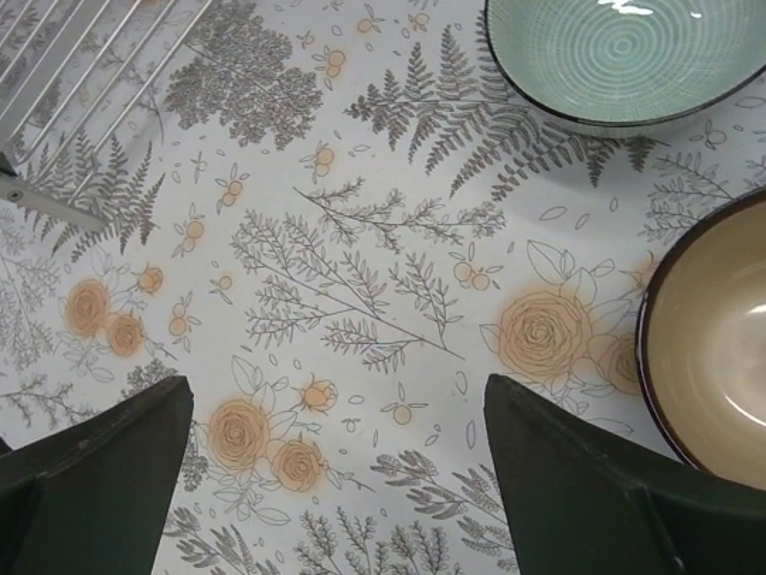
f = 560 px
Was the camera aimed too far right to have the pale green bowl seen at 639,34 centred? no
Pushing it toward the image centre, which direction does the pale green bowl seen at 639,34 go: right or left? left
